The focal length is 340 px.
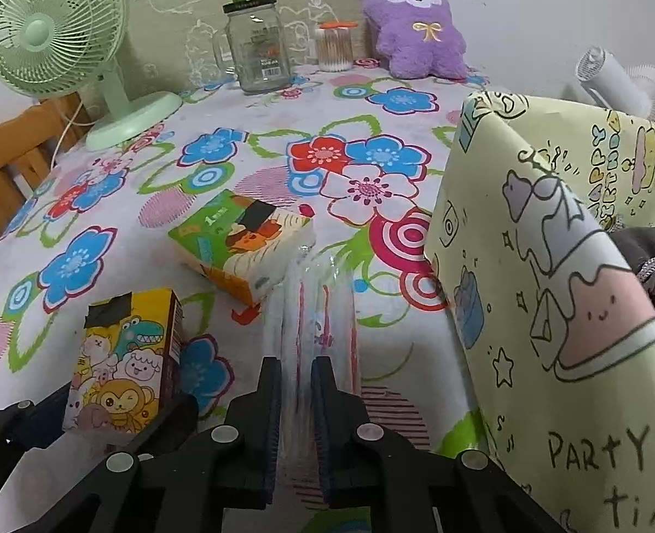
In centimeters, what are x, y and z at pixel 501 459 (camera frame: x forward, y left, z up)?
(9.6, -6.5, -6.8)

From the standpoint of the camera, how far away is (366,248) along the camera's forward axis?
0.653ft

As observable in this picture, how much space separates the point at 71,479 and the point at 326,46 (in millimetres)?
573

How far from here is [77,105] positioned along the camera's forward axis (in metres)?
0.474

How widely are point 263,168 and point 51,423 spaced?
0.241 meters

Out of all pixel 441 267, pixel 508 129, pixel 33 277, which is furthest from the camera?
pixel 33 277

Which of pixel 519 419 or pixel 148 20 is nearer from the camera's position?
pixel 519 419

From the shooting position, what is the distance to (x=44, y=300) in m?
0.199

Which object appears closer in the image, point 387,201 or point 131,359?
point 131,359

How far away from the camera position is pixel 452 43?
38.6 cm

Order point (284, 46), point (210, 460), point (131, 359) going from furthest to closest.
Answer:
1. point (284, 46)
2. point (131, 359)
3. point (210, 460)

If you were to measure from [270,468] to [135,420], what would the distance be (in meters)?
0.074

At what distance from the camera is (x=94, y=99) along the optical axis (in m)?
0.491

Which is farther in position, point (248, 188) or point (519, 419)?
point (248, 188)

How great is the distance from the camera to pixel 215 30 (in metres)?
0.456

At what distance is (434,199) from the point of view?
0.224m

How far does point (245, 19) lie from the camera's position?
34.5cm

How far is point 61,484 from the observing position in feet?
0.350

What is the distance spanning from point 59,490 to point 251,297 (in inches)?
6.18

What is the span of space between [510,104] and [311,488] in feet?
0.560

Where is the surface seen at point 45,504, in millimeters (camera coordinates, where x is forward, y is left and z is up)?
(96, 147, -127)

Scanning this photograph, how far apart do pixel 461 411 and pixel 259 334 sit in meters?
0.104

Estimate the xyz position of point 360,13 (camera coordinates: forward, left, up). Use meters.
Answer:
(0.463, -0.070, 0.436)
